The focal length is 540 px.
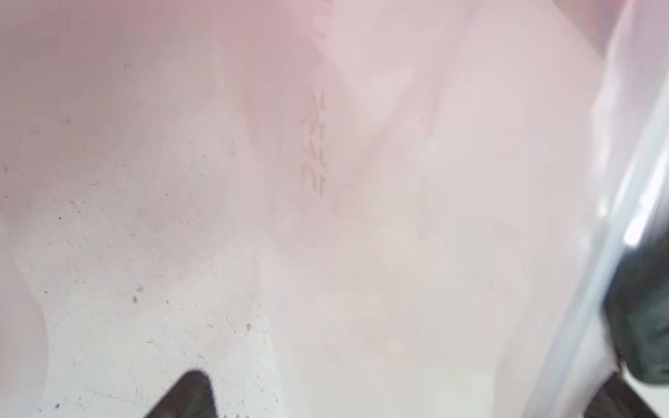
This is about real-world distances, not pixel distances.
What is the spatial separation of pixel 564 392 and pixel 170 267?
0.28 meters

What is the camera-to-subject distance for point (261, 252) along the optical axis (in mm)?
352

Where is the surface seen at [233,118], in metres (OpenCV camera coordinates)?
(-0.067, -0.061, 0.374)

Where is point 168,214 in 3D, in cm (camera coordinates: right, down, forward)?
(-9.6, -0.1, 34.1)

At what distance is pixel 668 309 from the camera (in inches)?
3.09

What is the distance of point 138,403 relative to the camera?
1.016ft

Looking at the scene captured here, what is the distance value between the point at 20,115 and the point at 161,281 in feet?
0.40

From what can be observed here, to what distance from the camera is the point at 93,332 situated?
1.023 feet

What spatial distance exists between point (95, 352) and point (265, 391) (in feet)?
0.30

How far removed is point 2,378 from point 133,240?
0.13 m

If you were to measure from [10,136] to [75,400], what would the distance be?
0.14 metres

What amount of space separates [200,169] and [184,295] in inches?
2.86

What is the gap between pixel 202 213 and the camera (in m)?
0.35

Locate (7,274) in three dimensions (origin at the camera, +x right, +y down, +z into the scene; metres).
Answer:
(-0.113, 0.018, 0.212)

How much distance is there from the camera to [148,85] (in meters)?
0.36

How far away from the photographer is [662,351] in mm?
81

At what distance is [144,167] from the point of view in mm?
345

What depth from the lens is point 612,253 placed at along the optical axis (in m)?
0.08
